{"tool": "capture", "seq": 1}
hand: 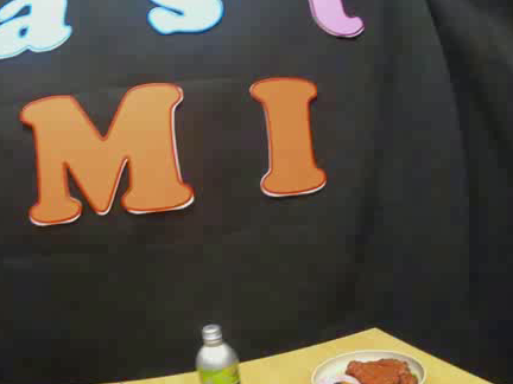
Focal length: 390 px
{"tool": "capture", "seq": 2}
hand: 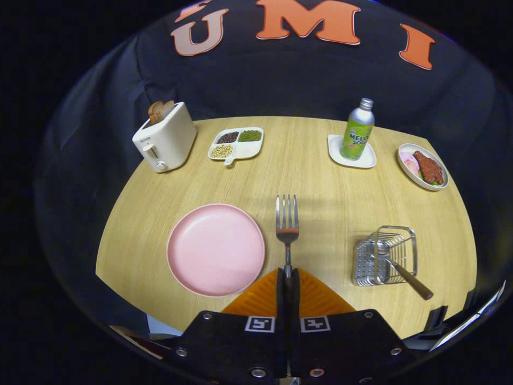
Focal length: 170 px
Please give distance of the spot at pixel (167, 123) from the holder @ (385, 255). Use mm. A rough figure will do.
599
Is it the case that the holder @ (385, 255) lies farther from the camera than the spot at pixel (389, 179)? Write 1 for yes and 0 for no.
0
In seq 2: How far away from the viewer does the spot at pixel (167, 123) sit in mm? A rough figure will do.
388
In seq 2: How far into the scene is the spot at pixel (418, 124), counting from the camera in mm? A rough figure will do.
451
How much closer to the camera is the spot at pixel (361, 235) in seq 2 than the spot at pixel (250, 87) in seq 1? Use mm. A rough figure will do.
569
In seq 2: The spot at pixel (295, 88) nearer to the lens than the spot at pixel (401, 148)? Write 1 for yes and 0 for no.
0
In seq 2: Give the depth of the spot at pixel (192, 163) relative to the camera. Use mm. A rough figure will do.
502
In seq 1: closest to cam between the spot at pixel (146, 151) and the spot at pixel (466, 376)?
spot at pixel (466, 376)
